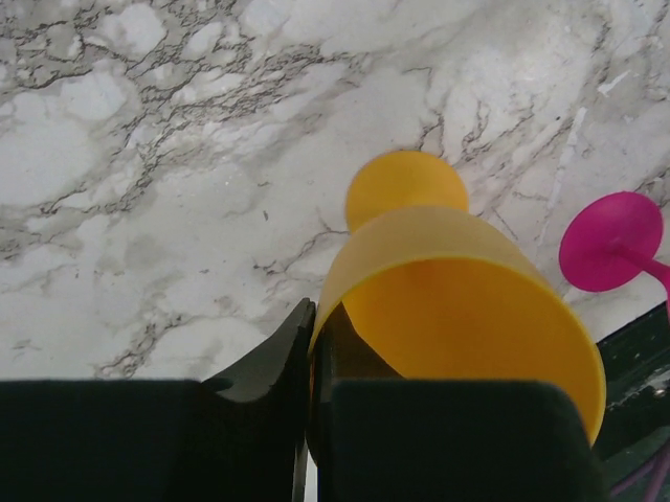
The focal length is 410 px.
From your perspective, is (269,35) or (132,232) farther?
(132,232)

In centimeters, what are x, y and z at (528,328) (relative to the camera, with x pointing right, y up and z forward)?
(6.3, -2.4, 13.6)

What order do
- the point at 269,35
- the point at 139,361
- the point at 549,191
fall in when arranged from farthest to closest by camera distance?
the point at 139,361 > the point at 549,191 > the point at 269,35

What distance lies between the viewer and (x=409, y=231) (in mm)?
118

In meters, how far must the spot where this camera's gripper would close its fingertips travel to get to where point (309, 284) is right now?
0.13

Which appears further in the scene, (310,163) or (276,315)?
(276,315)

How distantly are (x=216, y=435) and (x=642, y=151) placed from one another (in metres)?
0.31

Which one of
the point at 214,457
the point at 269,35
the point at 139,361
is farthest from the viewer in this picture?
the point at 139,361

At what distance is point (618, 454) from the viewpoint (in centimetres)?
37.3

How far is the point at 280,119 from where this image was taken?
9.15 inches

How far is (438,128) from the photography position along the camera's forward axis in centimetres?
24.2

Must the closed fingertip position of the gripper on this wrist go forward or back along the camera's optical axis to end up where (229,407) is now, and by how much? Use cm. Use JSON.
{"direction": "back", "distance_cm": 10.8}

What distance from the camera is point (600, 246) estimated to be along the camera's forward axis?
28.3 centimetres

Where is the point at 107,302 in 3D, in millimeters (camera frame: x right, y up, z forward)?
(-153, -30, 269)

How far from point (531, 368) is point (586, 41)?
7.94 inches

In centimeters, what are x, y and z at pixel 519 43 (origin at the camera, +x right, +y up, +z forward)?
(10.1, 11.9, 22.7)

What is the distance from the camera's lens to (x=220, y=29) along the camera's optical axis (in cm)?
21.2

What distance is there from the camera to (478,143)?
24.8cm

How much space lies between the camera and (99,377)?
291 millimetres

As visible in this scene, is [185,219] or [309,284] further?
[309,284]

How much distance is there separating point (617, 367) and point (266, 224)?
1.003ft

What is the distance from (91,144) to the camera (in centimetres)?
22.8

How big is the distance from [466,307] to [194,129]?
0.17 meters

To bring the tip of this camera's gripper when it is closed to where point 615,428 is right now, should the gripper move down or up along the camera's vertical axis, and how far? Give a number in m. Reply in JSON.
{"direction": "down", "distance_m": 0.133}

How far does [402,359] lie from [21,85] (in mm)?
238

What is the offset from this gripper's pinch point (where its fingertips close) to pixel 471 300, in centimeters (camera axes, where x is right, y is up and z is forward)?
(6.0, 0.1, 1.3)

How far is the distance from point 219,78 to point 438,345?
0.583 ft
